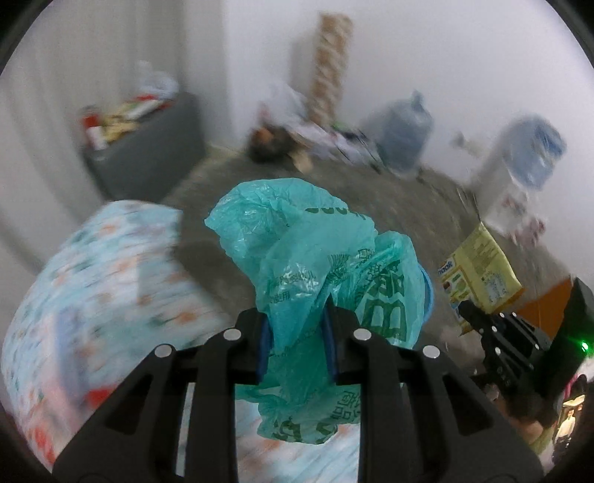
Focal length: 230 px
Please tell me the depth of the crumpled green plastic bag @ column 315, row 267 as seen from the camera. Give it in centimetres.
9.6 centimetres
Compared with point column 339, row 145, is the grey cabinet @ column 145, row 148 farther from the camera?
No
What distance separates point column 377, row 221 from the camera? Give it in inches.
38.6 inches
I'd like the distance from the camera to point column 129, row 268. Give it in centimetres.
26.9 centimetres
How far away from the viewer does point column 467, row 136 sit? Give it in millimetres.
972 millimetres
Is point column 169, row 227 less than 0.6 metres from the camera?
Yes
